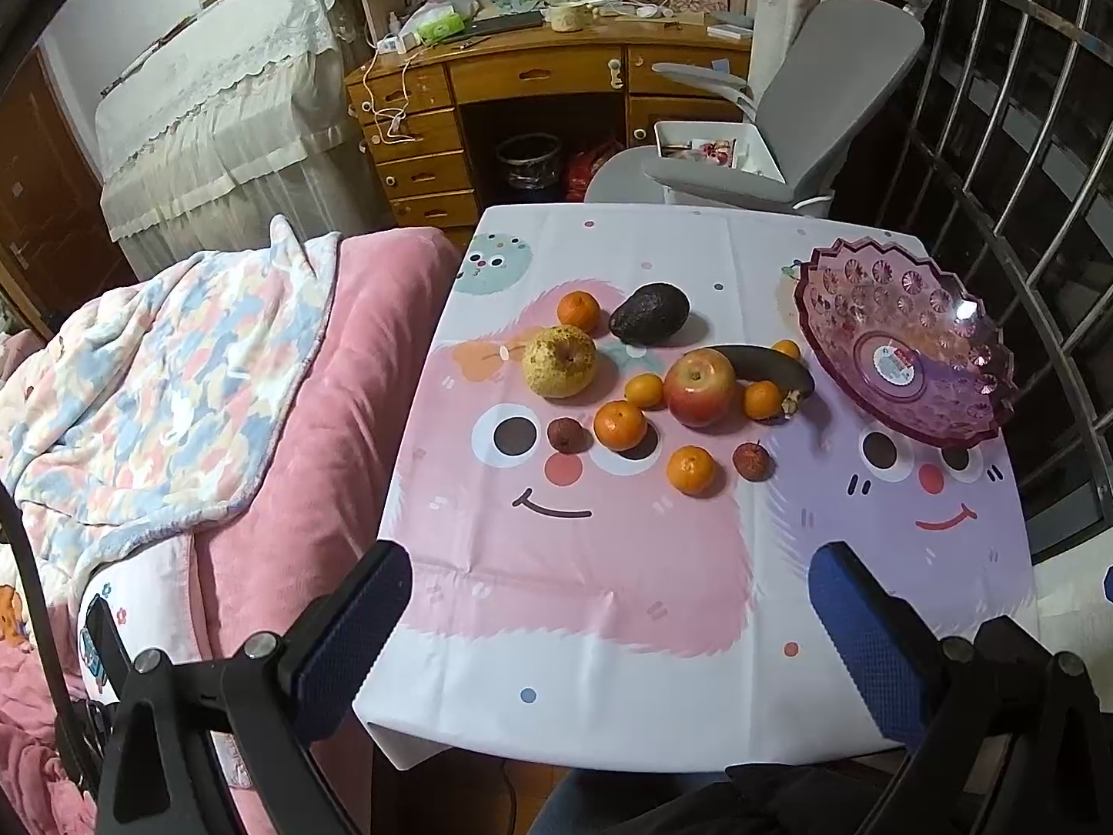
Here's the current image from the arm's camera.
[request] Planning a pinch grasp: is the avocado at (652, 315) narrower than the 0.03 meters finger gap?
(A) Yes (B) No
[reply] (B)
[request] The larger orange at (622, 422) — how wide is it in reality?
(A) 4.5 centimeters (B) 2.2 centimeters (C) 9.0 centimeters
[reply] (A)
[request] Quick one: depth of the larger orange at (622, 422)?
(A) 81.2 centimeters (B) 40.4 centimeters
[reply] (B)
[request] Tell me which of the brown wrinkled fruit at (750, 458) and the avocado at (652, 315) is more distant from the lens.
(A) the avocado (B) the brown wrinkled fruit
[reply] (A)
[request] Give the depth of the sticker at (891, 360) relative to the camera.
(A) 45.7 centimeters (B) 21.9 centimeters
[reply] (A)
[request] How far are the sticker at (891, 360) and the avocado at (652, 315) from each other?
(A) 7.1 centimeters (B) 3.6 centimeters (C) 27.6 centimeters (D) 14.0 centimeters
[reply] (C)
